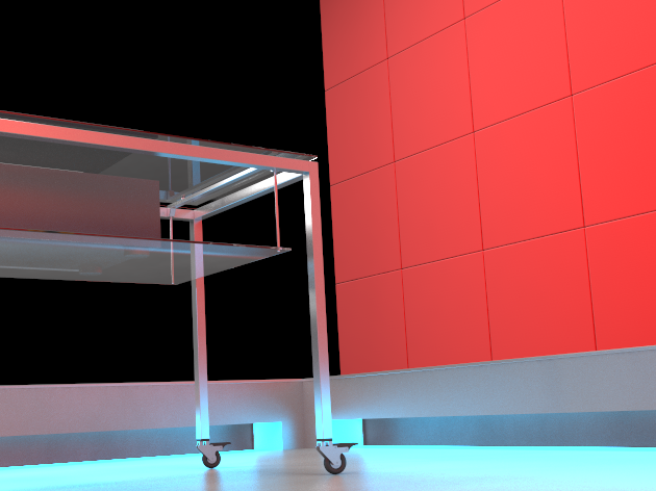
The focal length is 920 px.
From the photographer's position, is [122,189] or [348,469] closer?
[122,189]

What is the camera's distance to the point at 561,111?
354 cm

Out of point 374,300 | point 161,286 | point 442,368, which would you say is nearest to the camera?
point 442,368

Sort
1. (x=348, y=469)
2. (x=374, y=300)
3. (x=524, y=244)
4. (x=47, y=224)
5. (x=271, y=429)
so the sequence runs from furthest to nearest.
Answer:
(x=374, y=300) > (x=524, y=244) > (x=271, y=429) > (x=348, y=469) > (x=47, y=224)

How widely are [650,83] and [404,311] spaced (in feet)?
4.81

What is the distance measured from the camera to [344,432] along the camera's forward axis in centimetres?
335

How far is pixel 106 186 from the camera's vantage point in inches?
74.4

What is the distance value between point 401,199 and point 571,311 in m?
1.07

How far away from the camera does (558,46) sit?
358 centimetres

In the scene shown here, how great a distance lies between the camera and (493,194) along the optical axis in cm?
379

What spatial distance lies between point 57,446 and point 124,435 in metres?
0.24

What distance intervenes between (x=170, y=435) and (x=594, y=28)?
6.98 feet

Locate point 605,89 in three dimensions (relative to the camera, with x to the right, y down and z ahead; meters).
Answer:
(0.99, -0.56, 3.39)

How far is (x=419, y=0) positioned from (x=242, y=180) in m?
2.33

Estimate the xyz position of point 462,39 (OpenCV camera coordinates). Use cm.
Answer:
(57, -88, 399)

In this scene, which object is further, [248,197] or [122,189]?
[248,197]

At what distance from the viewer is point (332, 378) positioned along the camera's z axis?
128 inches

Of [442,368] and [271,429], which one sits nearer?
[442,368]

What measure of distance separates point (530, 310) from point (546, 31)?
1.07 metres

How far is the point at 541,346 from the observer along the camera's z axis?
11.6 ft

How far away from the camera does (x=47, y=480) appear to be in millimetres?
2144

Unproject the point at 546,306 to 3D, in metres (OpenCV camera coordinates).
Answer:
(0.82, 0.23, 3.54)

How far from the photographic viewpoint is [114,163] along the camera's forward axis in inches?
78.3
